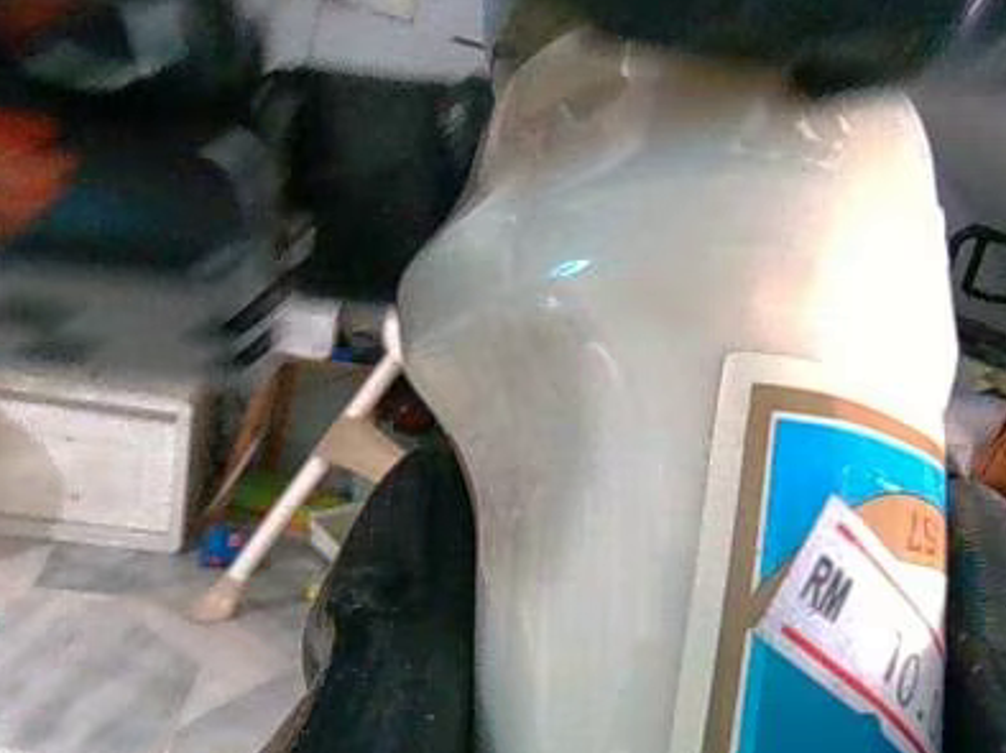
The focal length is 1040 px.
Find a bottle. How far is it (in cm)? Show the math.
Location: (683, 353)
Edge pixels: (482, 596), (944, 595)
Size in the image = sqrt((944 - 482)^2 + (596 - 595)^2) = 462 px
Actual size ≈ 3.2 cm
Depth = focal length * actual size / size in the image = 1040 * 3.2 / 462 = 7.2 cm
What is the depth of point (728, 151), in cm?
7.8
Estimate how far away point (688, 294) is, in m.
0.070
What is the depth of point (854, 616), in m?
0.067
